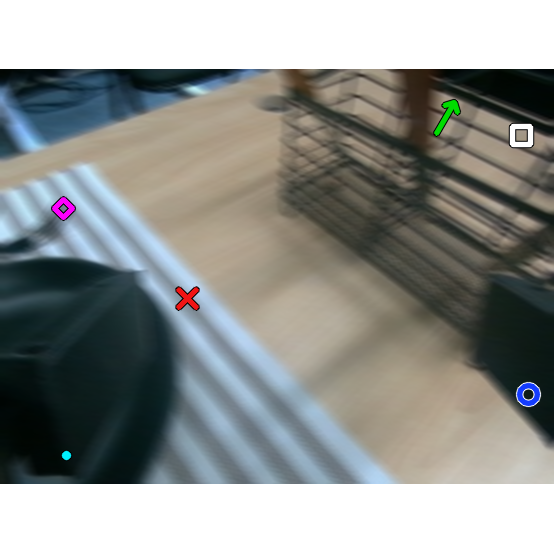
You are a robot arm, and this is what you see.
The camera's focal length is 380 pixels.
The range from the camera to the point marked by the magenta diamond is 330 mm.
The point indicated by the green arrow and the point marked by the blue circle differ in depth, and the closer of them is the point marked by the blue circle.
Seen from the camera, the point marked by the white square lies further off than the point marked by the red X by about 174 mm.
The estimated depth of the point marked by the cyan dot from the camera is 62 mm.
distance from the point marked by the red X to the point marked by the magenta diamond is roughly 148 mm
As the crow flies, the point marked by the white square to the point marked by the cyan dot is 565 mm.
